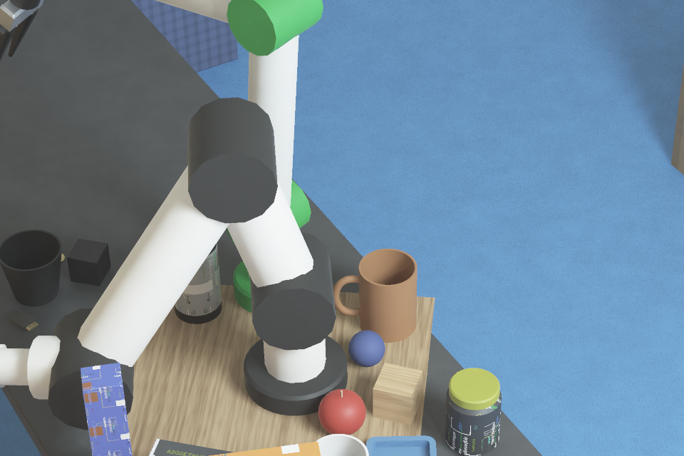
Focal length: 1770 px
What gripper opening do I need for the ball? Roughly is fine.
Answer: 5 cm
